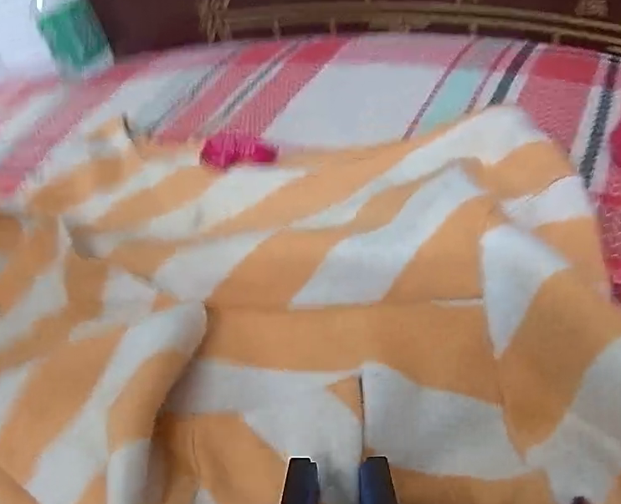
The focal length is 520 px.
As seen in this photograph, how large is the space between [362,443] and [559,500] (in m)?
0.05

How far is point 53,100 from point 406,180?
415mm

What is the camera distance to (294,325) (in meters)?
0.17

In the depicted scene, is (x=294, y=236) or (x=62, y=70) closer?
(x=294, y=236)

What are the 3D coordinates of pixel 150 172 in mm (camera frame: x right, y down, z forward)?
(-86, -45, 269)

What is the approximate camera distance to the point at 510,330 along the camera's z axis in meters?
0.13

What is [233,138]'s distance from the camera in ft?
0.83

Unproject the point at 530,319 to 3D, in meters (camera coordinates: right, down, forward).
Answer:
(0.057, 0.016, 0.125)

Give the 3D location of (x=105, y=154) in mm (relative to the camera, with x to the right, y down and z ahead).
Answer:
(-120, -61, 286)

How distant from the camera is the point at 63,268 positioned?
226mm

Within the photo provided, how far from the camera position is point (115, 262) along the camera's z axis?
22.2 centimetres

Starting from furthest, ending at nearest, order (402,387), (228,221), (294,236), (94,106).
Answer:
1. (94,106)
2. (228,221)
3. (294,236)
4. (402,387)

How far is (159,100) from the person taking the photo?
1.153 ft

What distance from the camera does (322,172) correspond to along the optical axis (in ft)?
0.75

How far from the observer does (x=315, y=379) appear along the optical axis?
15.0cm

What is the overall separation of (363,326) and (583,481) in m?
0.08

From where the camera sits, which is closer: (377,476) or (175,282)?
(377,476)

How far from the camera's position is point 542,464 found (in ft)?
0.36

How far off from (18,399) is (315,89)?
221 mm

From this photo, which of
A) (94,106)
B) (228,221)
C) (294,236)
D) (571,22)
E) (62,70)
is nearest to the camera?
(294,236)

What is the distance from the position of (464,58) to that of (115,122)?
21.5 centimetres

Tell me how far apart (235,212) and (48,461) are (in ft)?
0.43

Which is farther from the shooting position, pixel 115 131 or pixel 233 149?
pixel 115 131
